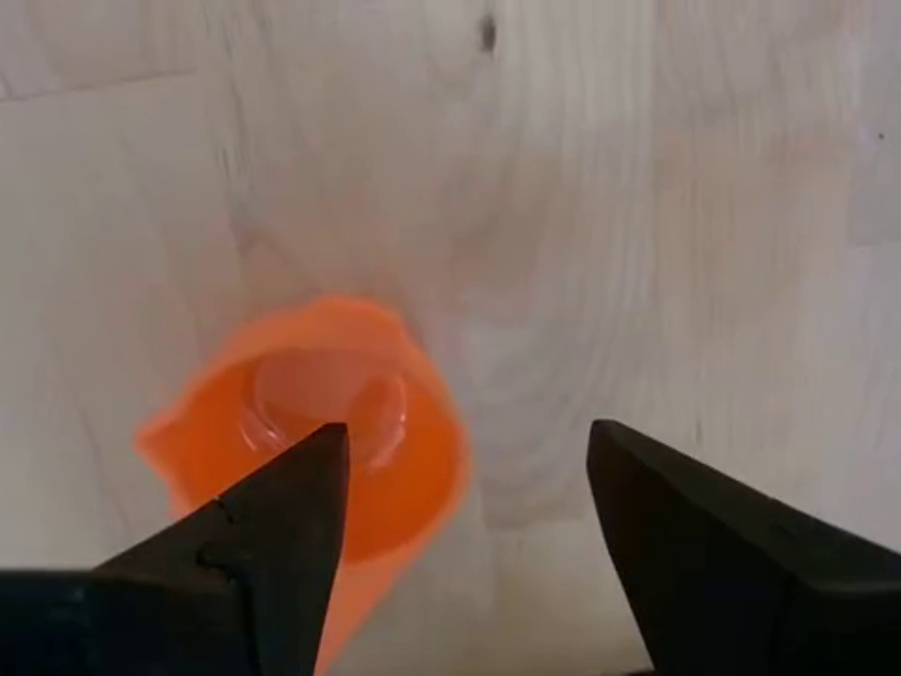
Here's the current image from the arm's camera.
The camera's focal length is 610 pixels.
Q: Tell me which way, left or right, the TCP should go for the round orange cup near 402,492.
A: Confirmed: left.
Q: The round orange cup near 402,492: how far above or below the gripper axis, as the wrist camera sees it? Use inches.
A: Around 1.0 inches down, I think.
